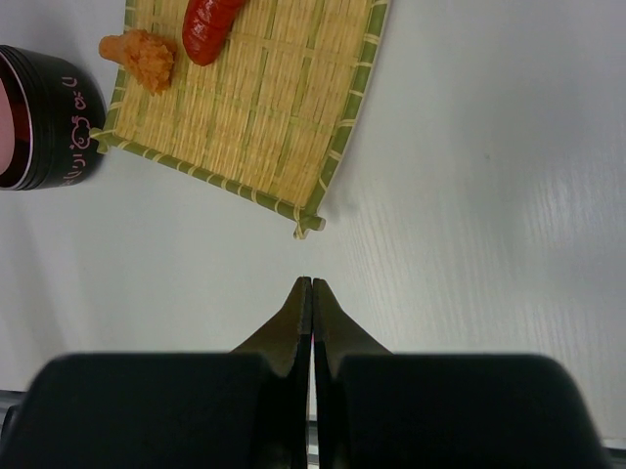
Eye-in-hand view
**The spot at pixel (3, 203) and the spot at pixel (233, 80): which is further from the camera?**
The spot at pixel (3, 203)

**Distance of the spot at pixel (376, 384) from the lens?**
3.3 cm

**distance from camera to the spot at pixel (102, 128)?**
34.0 cm

